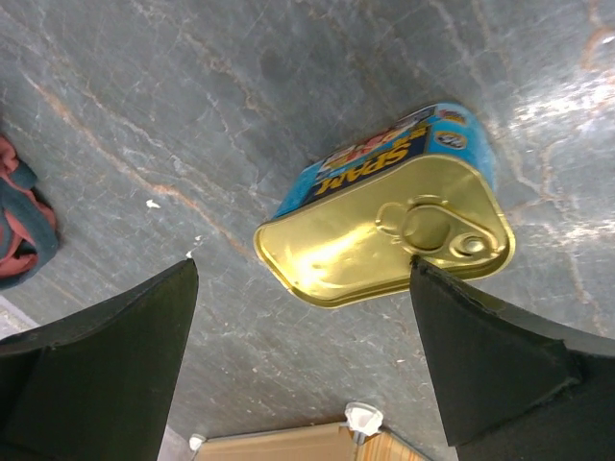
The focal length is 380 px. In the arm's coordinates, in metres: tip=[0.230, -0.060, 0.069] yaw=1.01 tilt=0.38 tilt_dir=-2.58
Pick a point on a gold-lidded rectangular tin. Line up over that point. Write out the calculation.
Gold-lidded rectangular tin: pixel (406, 192)
Where the gripper would land: (314, 251)
Offset right in the image ≈ 0.032 m
Offset up in the image ≈ 0.037 m
Image right, in the arm's axes = (cos(yaw), sin(yaw)) = (cos(1.01), sin(1.01)) = (0.532, 0.847)
Image up, in the arm's axes = (-sin(yaw), cos(yaw)) = (-0.847, 0.532)
Move = offset right × image right + offset up × image up = 0.032 × (0.532, 0.847) + 0.037 × (-0.847, 0.532) = (-0.014, 0.047) m
Goal = tip + move = (0.230, -0.060) + (-0.014, 0.047) = (0.216, -0.013) m
Length of the move = √((-0.014)² + 0.047²) = 0.049 m
Lined up already (within 0.02 m)? 0.049 ≥ 0.02, so no
